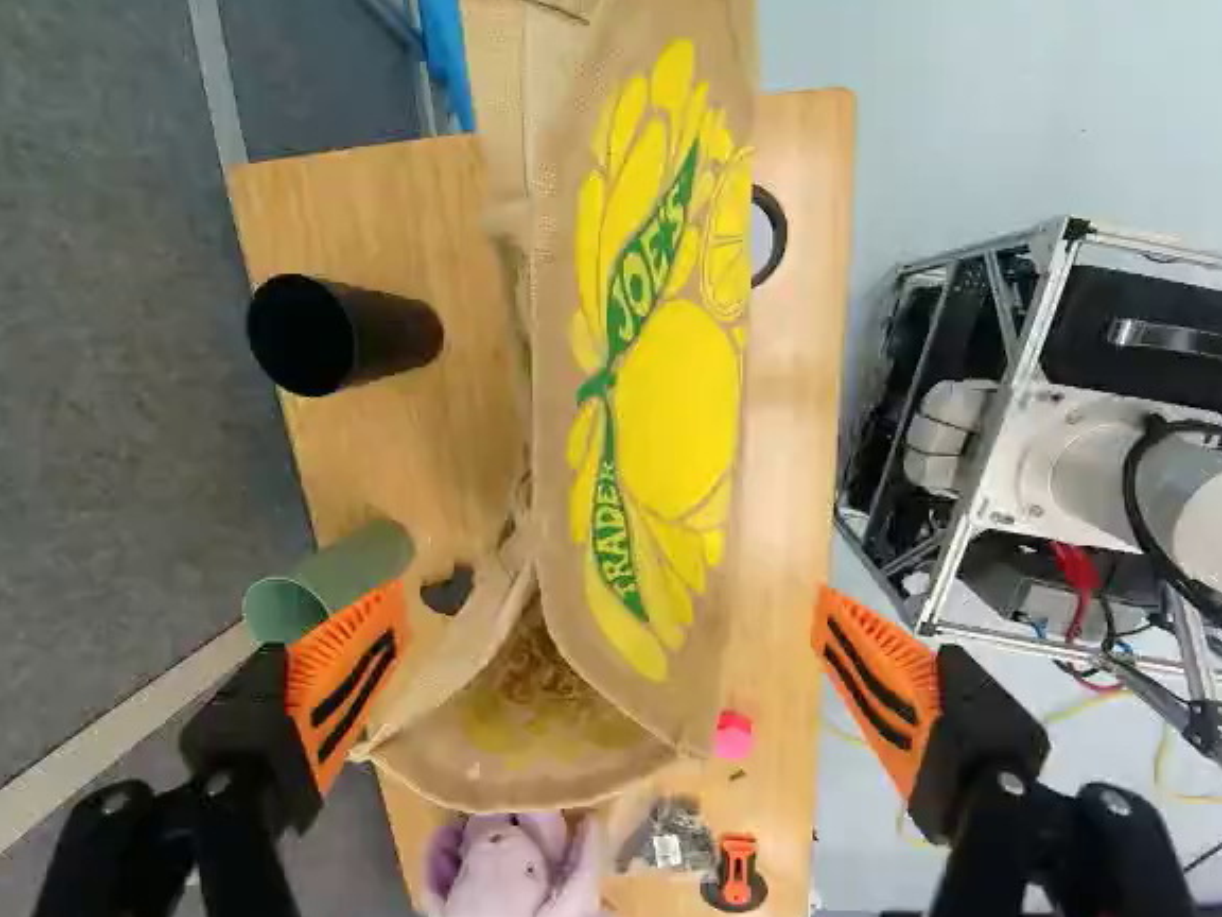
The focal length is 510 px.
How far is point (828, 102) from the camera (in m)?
0.43
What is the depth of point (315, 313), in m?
0.43
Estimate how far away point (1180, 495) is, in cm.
45.9
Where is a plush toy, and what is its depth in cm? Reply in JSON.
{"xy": [512, 884], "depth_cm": 58.2}
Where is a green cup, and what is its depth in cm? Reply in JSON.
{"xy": [285, 606], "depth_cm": 48.3}
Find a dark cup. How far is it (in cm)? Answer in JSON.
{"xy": [323, 336], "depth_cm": 44.6}
